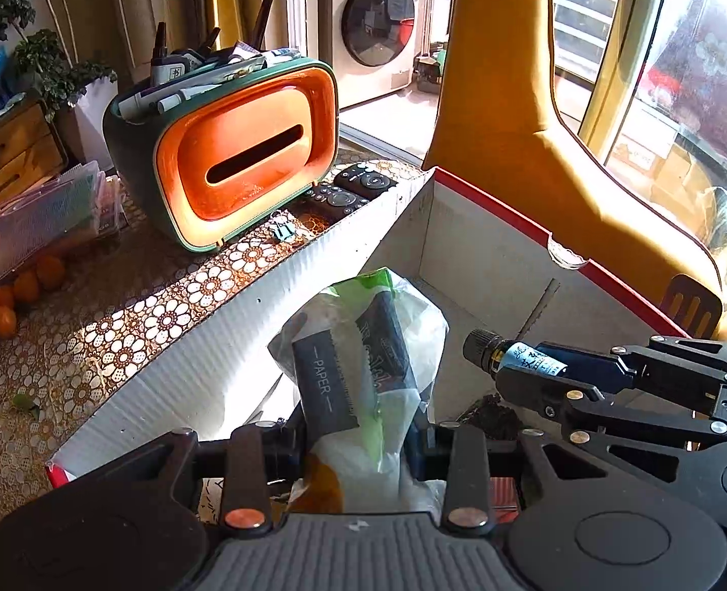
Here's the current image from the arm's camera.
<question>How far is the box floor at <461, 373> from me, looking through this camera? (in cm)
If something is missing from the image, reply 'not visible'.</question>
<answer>26 centimeters.</answer>
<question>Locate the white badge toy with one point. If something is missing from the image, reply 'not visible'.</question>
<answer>not visible</answer>
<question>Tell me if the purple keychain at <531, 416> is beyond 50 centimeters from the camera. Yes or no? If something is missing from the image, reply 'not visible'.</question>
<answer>not visible</answer>
